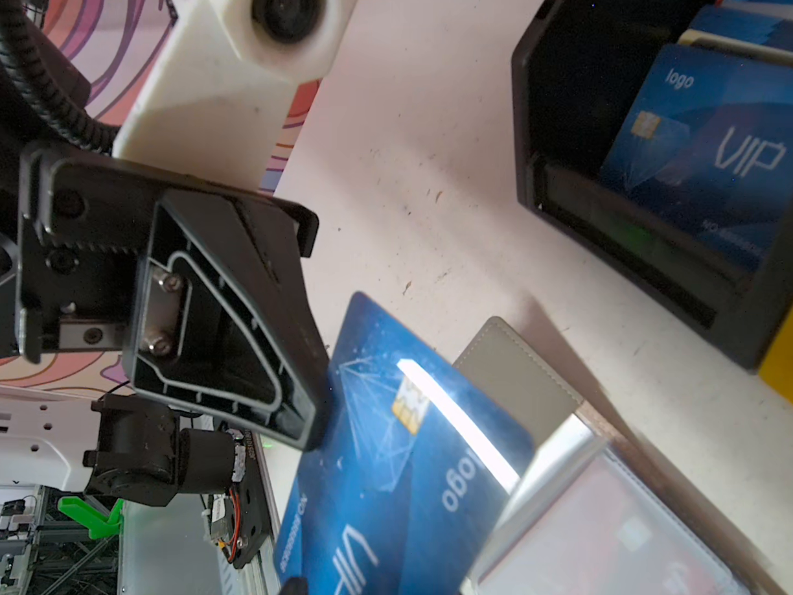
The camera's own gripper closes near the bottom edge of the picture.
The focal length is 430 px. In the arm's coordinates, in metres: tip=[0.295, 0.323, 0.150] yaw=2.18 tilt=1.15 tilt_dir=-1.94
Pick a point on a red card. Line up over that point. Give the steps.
Red card: pixel (596, 568)
Going straight down, the gripper lands at: (367, 593)
Gap right in the image ≈ -0.011 m, after correcting for the viewing angle (in raw pixels, the point is right of the landing spot)
Gap up in the image ≈ -0.001 m
Image right, in the arm's axes = (cos(yaw), sin(yaw)) = (cos(2.18), sin(2.18)) = (-0.572, 0.820)
Image up, in the arm's axes = (-sin(yaw), cos(yaw)) = (-0.820, -0.572)
Move = gap right × image right + gap up × image up = -0.011 × (-0.572, 0.820) + (-0.001) × (-0.820, -0.572) = (0.007, -0.008) m
Target = tip + move = (0.295, 0.323) + (0.007, -0.008) = (0.302, 0.315) m
Length of the move = √(0.007² + (-0.008)²) = 0.011 m
Already lined up (within 0.02 m)? 0.011 < 0.02, so yes
